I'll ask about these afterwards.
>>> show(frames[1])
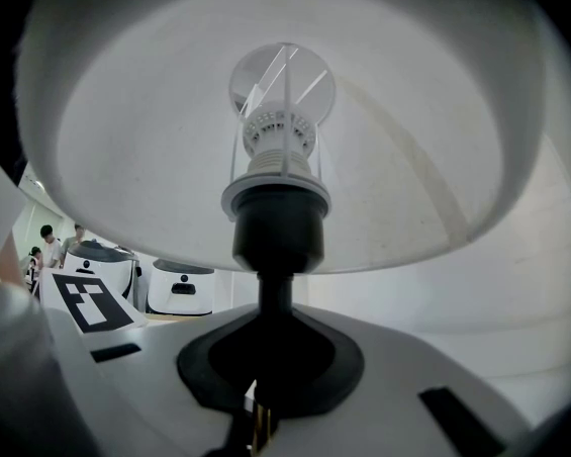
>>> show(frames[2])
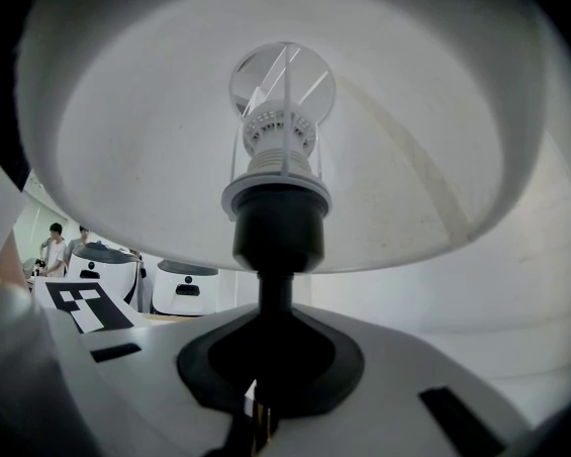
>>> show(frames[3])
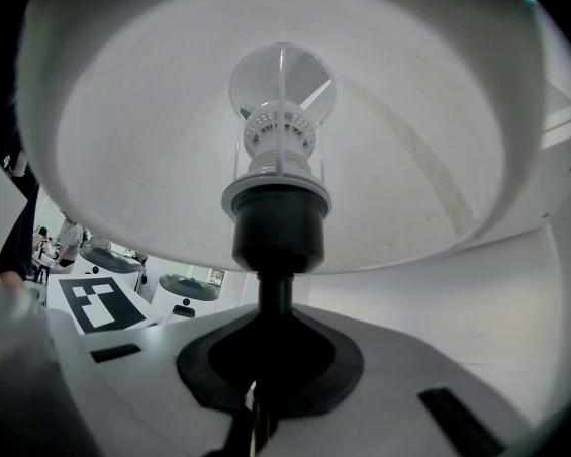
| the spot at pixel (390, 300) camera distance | 31.5 centimetres |
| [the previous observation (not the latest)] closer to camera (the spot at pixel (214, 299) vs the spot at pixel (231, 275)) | the spot at pixel (231, 275) |
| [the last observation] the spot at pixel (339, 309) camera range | 41.9 centimetres |
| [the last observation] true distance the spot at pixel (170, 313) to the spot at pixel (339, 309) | 115.2 centimetres |
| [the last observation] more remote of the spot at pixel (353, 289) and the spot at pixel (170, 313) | the spot at pixel (170, 313) |
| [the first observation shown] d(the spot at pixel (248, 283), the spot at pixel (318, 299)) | 21.8 centimetres |
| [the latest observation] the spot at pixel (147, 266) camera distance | 129.2 centimetres |
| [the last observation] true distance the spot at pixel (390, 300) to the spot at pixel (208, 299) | 119.1 centimetres |
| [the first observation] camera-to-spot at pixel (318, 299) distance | 43.4 centimetres |
